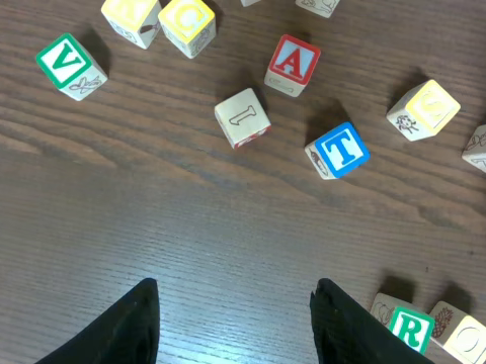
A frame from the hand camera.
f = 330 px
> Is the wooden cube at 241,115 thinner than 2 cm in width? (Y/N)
N
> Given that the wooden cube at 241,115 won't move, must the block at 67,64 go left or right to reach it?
right
